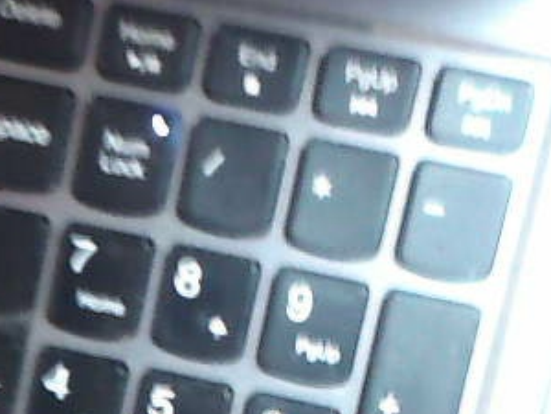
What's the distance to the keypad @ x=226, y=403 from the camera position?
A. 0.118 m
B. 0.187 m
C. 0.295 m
A
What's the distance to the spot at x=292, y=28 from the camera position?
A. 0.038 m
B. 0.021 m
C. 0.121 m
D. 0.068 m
C
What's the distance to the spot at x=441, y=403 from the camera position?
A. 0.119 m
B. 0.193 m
A
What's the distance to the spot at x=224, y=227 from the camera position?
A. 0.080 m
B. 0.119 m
B
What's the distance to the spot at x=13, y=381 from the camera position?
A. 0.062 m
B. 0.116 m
B
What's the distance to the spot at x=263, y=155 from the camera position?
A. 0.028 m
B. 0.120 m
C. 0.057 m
B
